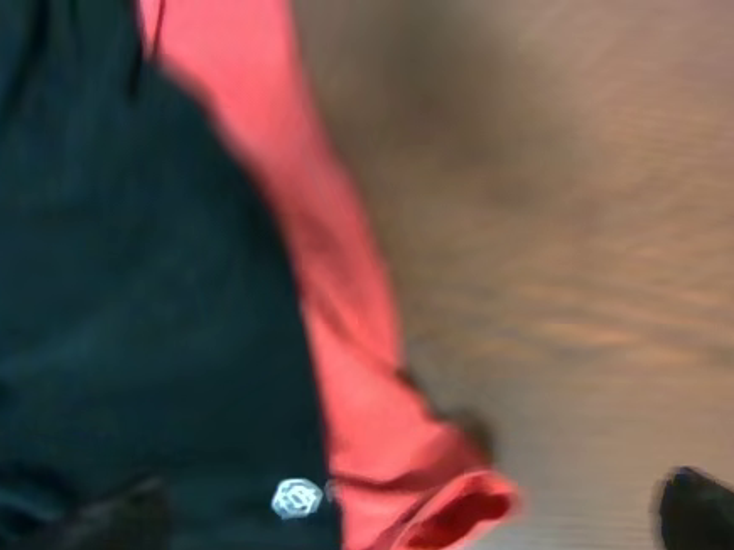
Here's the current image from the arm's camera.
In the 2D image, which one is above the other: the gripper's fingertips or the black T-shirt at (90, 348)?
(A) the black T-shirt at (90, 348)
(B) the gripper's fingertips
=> A
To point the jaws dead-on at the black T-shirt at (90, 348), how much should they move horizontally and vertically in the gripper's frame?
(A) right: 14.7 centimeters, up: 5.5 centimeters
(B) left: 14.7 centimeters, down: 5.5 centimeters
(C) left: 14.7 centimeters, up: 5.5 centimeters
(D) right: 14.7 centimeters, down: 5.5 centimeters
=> B
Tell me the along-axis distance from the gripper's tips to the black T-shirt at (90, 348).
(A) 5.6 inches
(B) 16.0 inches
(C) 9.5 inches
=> A
